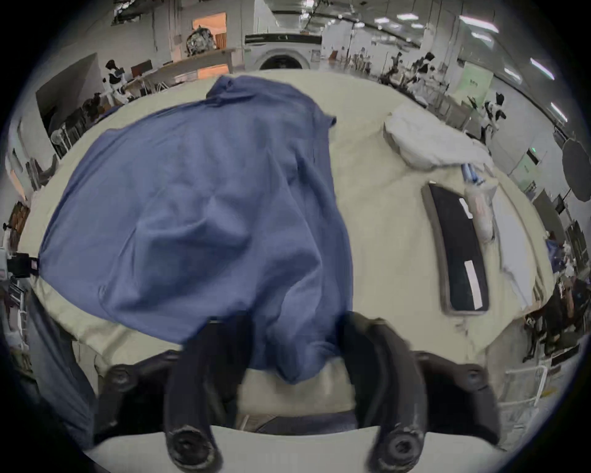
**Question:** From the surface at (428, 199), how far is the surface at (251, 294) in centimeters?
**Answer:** 23.0

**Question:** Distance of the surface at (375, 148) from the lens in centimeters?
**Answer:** 21.4

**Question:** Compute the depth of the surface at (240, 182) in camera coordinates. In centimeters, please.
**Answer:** 20.2

